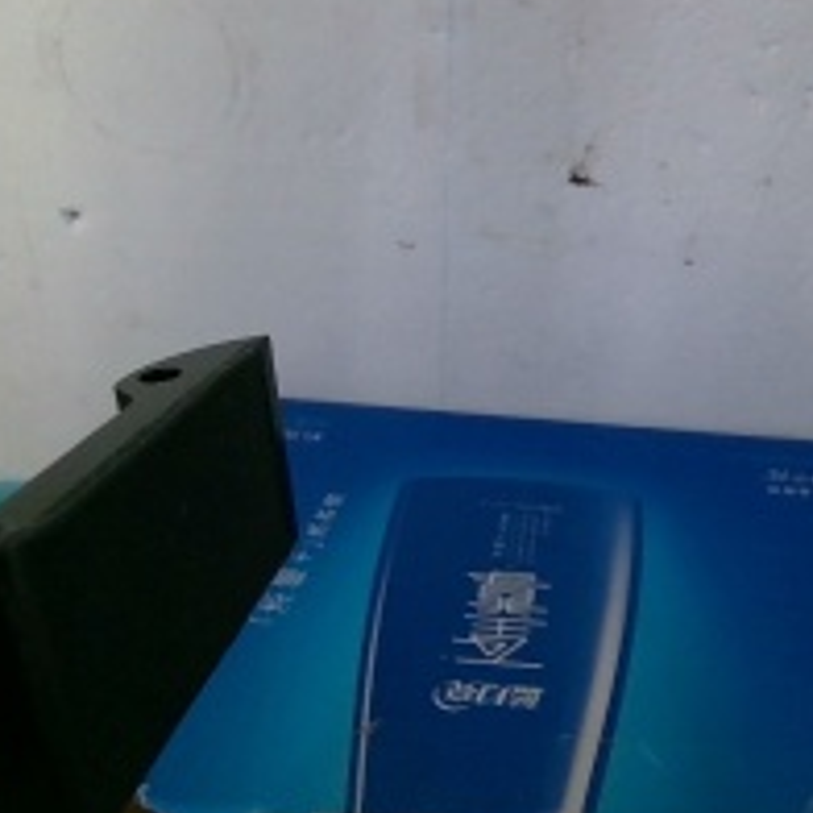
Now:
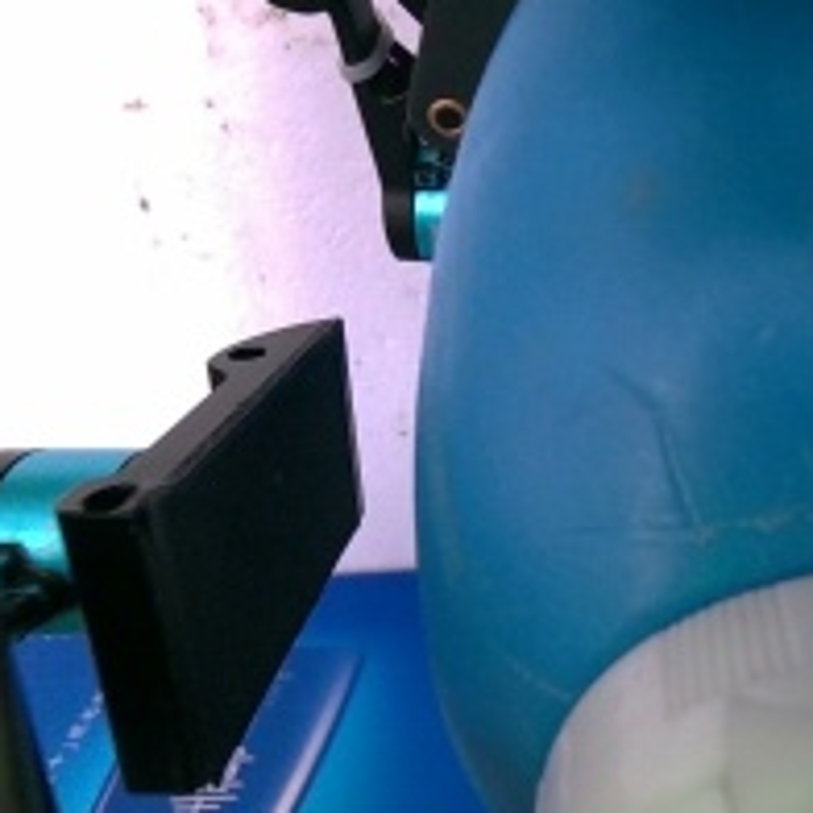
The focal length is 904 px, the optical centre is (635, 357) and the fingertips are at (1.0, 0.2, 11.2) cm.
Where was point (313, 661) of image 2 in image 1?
[582, 499]
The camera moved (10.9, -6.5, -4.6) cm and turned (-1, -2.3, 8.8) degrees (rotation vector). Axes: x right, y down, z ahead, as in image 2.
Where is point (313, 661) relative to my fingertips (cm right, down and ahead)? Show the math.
Match in image 1: (582, 499)
Lens distortion: small
Corrected for the turn = (582, 499) rotated by (1, 2.3, -8.8) degrees = (639, 486)
Parallax in x = 639 - 313 = 326 px
Pixels from centre = 639 - 635 = 4 px
Depth = (focal length * move right - pixels from centre * move ahead) / parallax = (904 * 10.9 - 4 * (-4.6)) / 326 = (9853.6 - (-18.4)) / 326 = 9872 / 326 = 30.3 cm
Right of the camera: about -10.9 cm
Down from the camera: about 10.3 cm
Offset = (right, down, depth) - fingertips = (-10.9, 10.3, 30.3) - (1.0, 0.2, 11.2) = (-11.9, 10.1, 19.1) cm
Between the fingers? no
